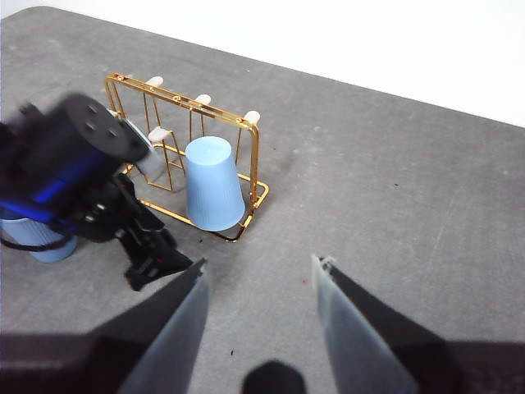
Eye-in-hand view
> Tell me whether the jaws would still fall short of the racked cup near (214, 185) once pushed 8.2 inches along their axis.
Yep.
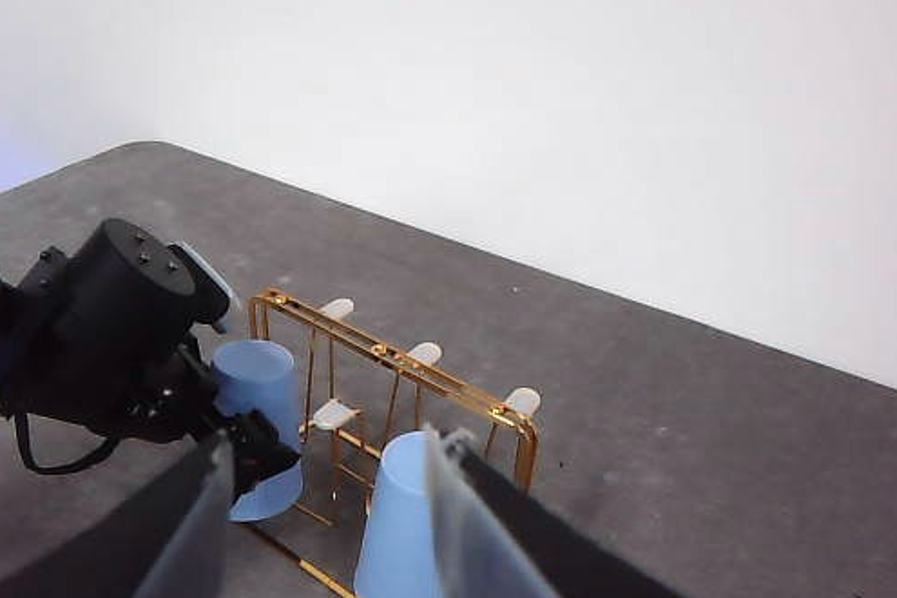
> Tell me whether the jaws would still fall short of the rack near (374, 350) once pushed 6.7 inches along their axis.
Yep.
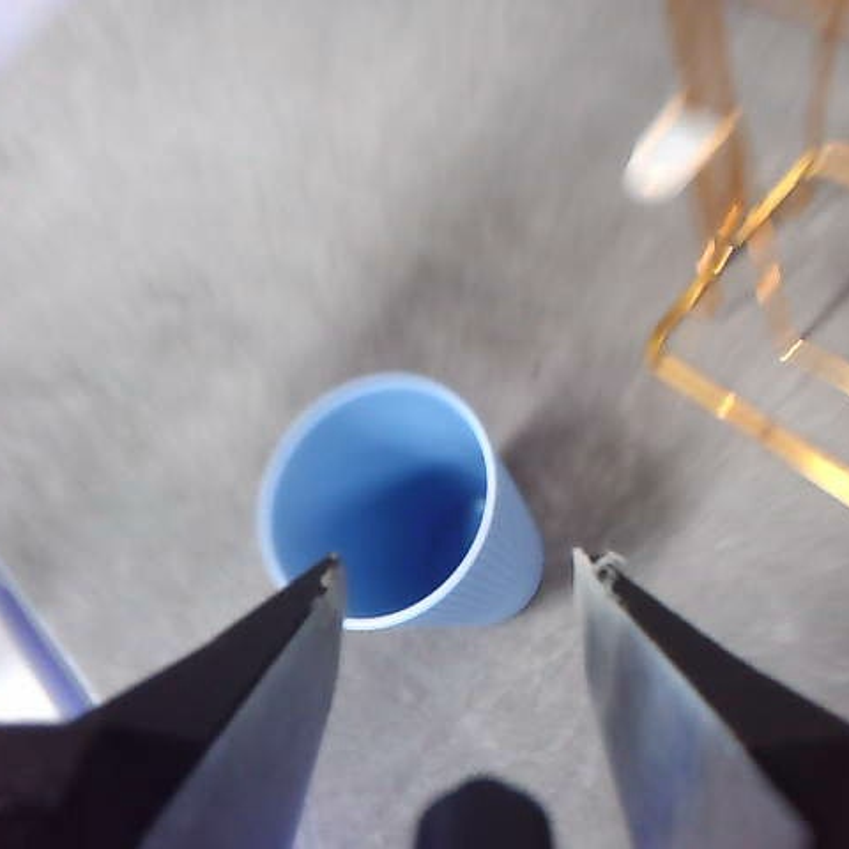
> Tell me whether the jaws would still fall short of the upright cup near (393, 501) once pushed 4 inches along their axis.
Yep.
